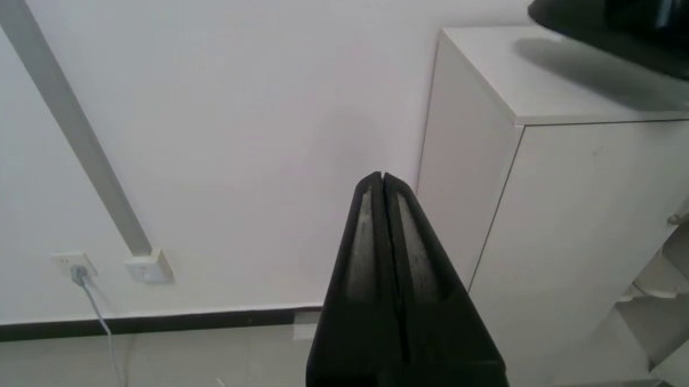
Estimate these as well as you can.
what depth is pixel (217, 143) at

610 mm

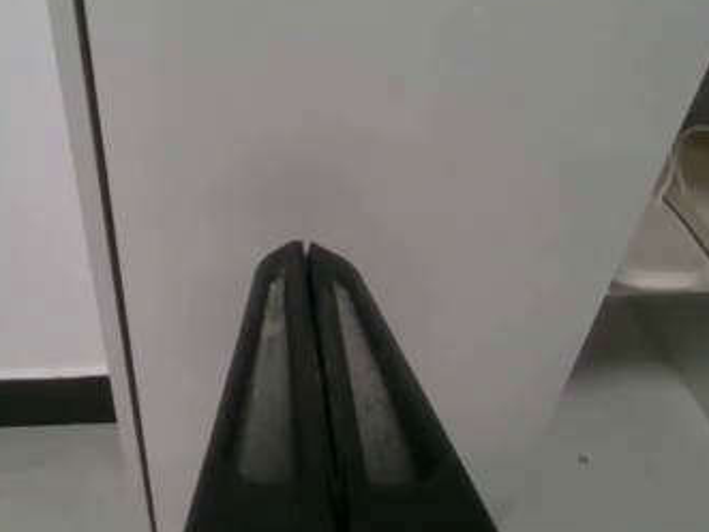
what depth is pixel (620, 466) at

584 mm

